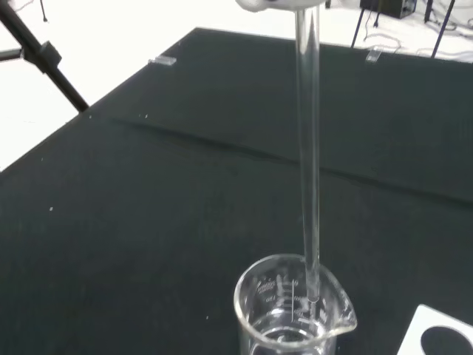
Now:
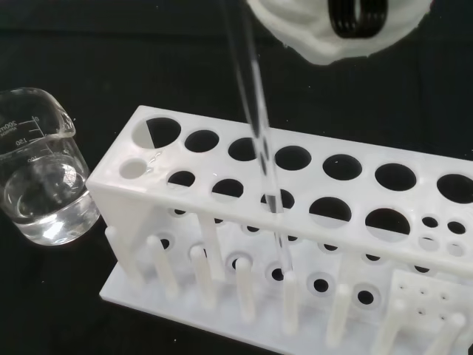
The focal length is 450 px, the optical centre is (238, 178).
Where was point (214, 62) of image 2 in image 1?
[434, 223]
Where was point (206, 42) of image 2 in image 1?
[422, 197]
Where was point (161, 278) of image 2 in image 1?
out of view
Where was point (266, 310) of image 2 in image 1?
out of view
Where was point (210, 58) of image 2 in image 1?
[429, 218]
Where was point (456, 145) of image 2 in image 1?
out of view
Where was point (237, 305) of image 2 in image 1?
out of view
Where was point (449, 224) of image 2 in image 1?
out of view
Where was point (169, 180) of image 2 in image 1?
out of view
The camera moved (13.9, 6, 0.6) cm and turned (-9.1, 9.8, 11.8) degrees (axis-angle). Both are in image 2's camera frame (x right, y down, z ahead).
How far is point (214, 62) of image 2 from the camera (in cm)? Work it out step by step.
In image 1: (434, 223)
Lens distortion: small
Without the rotation = (434, 223) rotated by (9.1, -9.8, -11.8) degrees = (346, 120)
Shift in x = 346 - 214 = 132 px
Pixels from centre = 346 - 238 = 108 px
Depth = (focal length × move right - pixels from centre × move ahead) / shift = (450 × 13.9 - 108 × 0.6) / 132 = (6255 - 64.8) / 132 = 6190.2 / 132 = 46.9 cm
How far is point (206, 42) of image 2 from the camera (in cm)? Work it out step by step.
In image 1: (422, 197)
Lens distortion: small
Without the rotation = (422, 197) rotated by (9.1, -9.8, -11.8) degrees = (332, 98)
Shift in x = 332 - 206 = 126 px
Pixels from centre = 332 - 238 = 94 px
Depth = (focal length × move right - pixels from centre × move ahead) / shift = (450 × 13.9 - 94 × 0.6) / 126 = (6255 - 56.4) / 126 = 6198.6 / 126 = 49.2 cm
